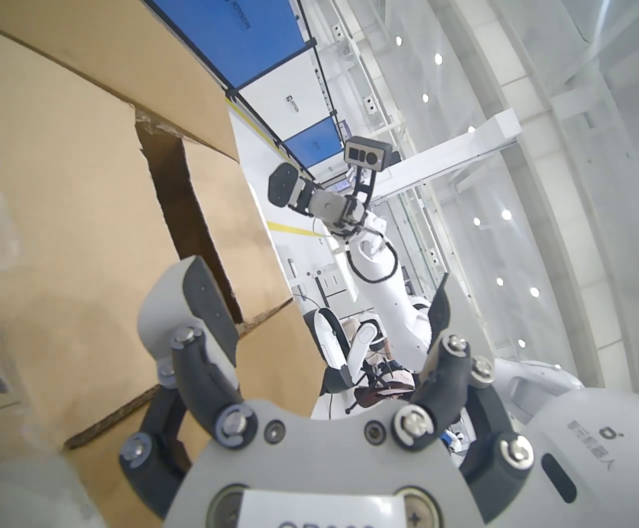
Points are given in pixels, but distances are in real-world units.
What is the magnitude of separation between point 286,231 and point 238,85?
5.638ft

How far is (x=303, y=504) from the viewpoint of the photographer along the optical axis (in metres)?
0.047

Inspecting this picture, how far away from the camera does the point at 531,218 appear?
431.2 cm

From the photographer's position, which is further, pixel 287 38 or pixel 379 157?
pixel 287 38

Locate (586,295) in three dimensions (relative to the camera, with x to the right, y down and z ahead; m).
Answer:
(4.873, 0.594, 4.115)

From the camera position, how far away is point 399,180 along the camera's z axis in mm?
4653

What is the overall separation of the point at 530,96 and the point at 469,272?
3824 mm

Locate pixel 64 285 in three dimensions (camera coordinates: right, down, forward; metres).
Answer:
(-0.123, 0.010, 0.104)

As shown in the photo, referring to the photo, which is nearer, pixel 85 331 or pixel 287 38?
pixel 85 331

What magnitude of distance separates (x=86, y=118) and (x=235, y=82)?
3182mm

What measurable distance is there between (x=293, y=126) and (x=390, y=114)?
11.034ft

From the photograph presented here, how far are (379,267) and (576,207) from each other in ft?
19.218

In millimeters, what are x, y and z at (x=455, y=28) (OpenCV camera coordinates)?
(2348, -4318, 4015)

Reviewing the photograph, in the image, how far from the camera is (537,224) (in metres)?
4.302

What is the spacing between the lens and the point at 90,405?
0.333ft

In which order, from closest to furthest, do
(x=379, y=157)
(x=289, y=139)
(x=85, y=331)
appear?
1. (x=85, y=331)
2. (x=379, y=157)
3. (x=289, y=139)

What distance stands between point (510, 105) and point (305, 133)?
3.652m

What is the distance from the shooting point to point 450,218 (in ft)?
20.009

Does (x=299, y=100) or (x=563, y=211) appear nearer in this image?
(x=299, y=100)

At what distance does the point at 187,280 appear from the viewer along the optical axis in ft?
0.293

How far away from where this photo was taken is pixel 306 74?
2.777 metres

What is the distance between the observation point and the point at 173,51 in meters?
0.268

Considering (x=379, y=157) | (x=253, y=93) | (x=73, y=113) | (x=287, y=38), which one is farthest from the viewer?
(x=253, y=93)
